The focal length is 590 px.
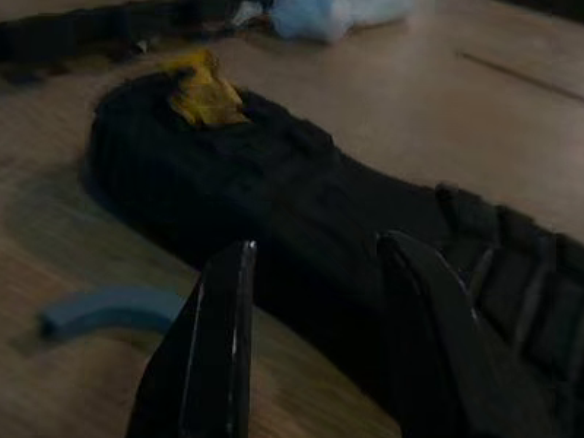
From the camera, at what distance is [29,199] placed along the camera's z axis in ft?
0.710

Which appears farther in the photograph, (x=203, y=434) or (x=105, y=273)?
(x=105, y=273)

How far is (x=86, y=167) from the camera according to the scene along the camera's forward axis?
23.8cm

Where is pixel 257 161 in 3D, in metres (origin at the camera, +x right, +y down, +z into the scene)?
(-0.012, -0.020, 0.204)

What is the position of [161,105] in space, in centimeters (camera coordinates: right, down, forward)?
(-4.8, -4.2, 21.5)

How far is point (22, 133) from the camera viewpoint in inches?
9.76

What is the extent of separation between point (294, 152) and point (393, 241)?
122 millimetres

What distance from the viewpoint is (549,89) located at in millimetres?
387

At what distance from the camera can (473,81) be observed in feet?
1.237

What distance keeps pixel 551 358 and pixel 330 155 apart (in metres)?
0.101

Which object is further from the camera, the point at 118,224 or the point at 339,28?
the point at 339,28

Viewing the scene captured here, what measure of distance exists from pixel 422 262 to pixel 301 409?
90 millimetres

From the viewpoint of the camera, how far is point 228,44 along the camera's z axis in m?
0.370

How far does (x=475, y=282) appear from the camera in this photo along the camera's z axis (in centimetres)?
18.2

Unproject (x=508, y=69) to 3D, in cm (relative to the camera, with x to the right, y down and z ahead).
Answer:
(14.9, -10.3, 40.2)

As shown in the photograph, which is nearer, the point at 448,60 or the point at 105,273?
the point at 105,273

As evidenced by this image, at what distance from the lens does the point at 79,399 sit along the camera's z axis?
157 mm

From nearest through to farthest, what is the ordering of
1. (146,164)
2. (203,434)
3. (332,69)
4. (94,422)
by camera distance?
(203,434) → (94,422) → (146,164) → (332,69)

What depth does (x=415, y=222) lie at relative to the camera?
0.196 meters

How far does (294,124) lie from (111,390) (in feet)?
0.382

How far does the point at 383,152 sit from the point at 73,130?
14.6 cm

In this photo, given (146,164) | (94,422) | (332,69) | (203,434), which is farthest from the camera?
(332,69)

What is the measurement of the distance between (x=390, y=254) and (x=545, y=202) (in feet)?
0.680
